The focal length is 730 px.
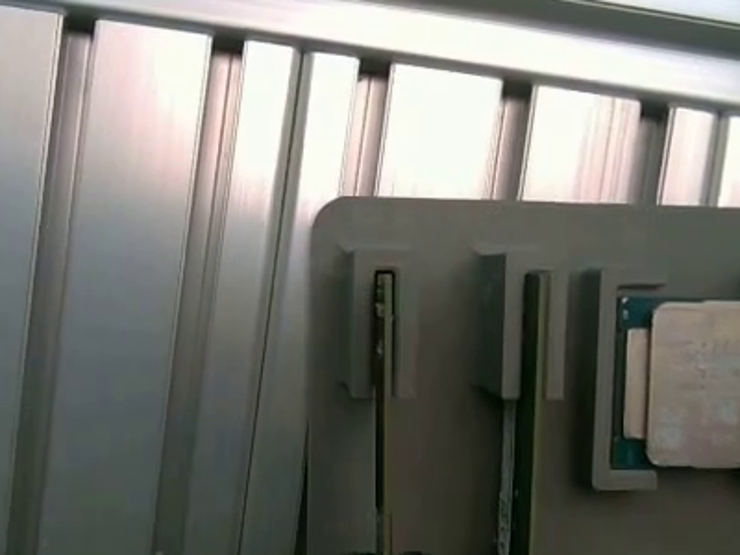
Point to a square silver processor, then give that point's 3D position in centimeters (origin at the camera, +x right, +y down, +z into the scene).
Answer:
[716, 383], at (9.0, 2.8, 19.1)

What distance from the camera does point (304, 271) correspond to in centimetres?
20.0

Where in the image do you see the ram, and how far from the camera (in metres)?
(382, 407), 0.173 metres

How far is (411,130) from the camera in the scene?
0.670ft

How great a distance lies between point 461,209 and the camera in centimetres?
19.9

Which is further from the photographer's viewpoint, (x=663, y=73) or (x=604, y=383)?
(x=663, y=73)

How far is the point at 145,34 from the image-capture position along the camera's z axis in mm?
197

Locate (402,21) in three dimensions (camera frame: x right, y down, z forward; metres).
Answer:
(0.009, -0.070, 0.205)

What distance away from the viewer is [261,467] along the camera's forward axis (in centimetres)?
19.8

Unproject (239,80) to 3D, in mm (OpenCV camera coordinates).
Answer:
(-36, -53, 200)

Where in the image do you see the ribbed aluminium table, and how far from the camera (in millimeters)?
[19, 333], 192 millimeters

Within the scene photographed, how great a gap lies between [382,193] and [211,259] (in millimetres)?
50

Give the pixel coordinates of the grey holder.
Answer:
[444, 500]

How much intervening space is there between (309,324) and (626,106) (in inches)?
4.23

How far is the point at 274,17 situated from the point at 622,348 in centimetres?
12.8

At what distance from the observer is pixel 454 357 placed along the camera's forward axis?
0.20m

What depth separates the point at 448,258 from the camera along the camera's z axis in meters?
0.20

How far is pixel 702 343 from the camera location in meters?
0.19

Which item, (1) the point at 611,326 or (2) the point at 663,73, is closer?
(1) the point at 611,326

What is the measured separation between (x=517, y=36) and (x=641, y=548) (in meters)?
0.15
